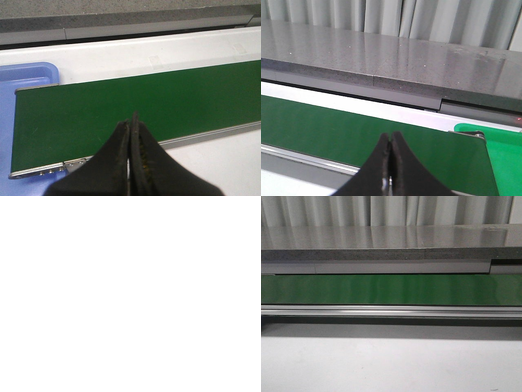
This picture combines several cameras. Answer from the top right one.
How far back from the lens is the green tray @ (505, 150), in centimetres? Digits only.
50.4
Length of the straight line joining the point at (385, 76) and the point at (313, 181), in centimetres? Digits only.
35.2
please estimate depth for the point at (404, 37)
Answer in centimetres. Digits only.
117.9
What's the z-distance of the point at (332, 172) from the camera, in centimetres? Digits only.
36.2
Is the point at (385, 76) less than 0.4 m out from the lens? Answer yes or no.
no
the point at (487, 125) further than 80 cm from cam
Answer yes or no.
no
